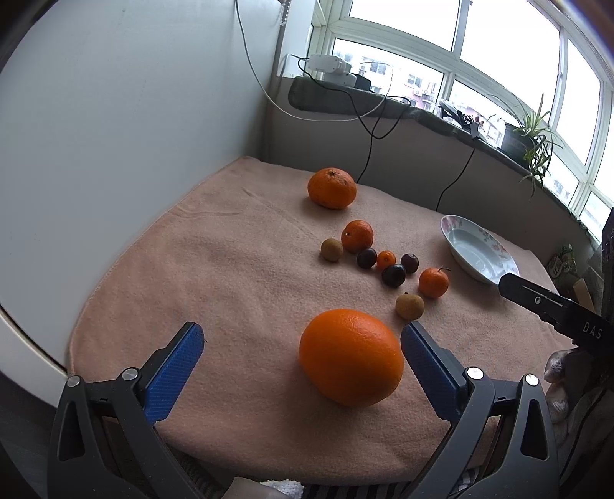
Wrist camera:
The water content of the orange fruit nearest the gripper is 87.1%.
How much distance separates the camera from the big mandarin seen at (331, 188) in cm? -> 32.7
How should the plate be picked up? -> Gently, by its rim
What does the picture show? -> A robot gripper reaches over a cloth-covered table with orange fruits, small round items and a white plate, next to a bright window.
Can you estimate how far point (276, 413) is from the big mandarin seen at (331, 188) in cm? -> 28.7
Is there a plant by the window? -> Yes, there is a potted plant by the window.
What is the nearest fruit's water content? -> 87.1%
